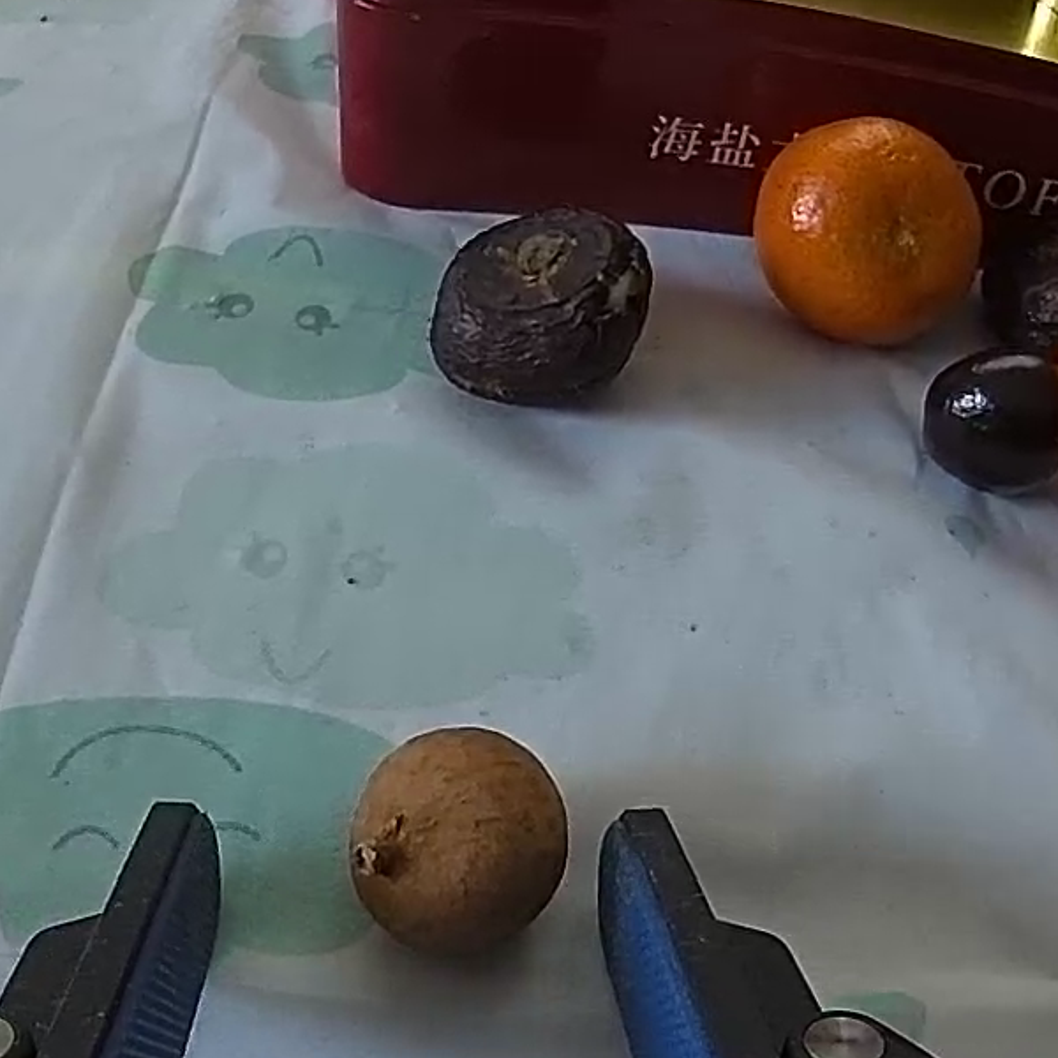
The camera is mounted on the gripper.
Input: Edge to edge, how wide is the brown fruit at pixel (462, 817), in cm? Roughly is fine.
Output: My estimate is 2 cm.
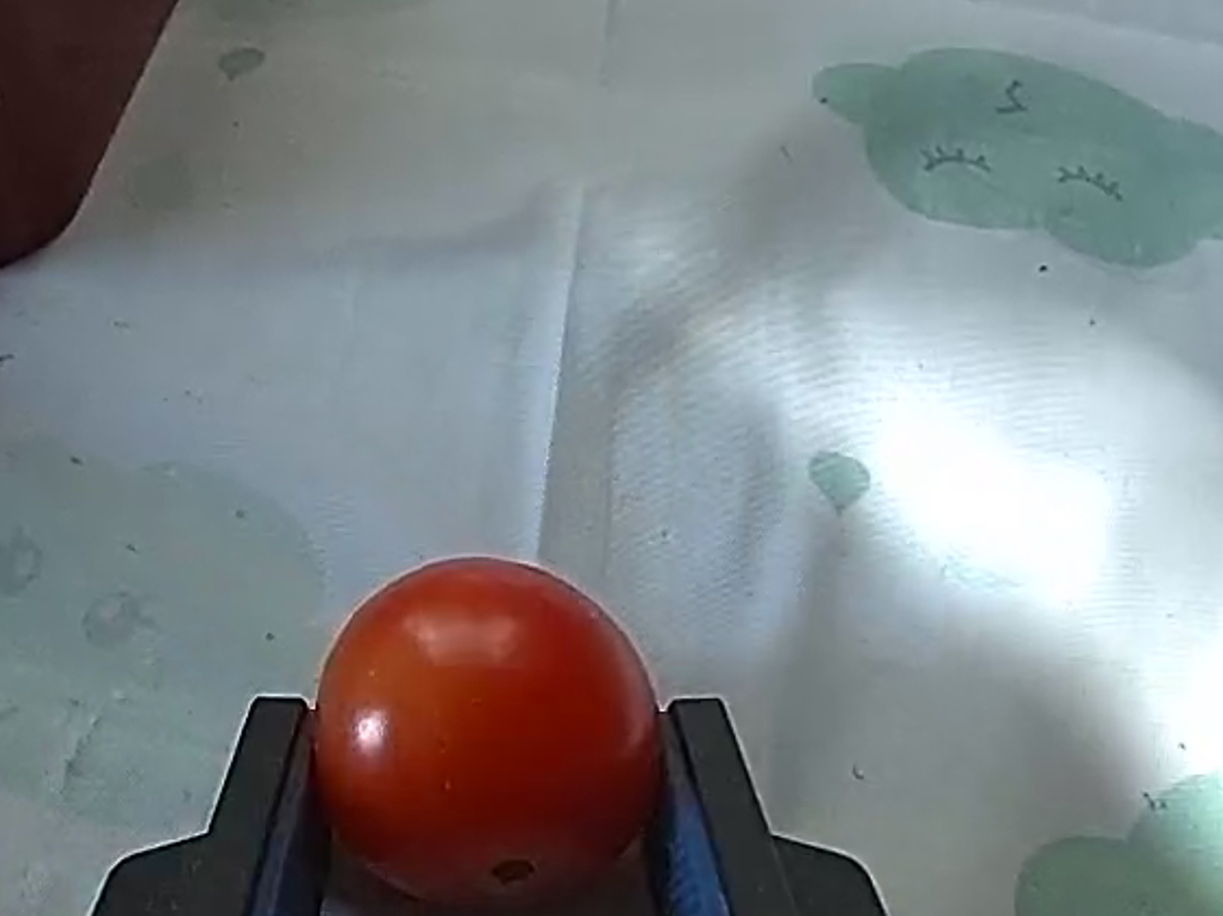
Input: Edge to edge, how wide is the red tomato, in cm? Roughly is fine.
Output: My estimate is 3 cm.
